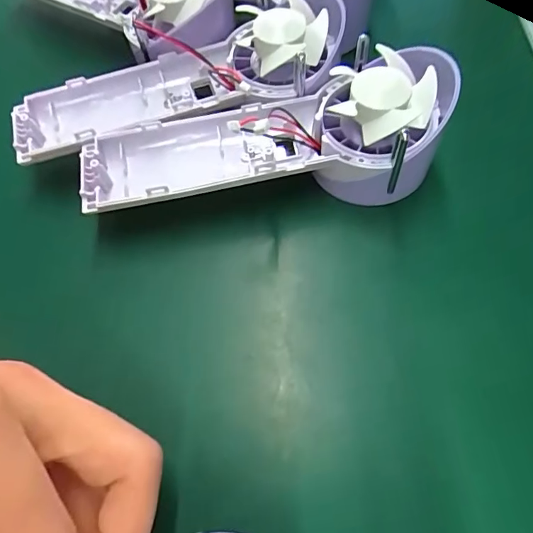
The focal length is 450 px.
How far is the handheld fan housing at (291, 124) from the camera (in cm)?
21.8
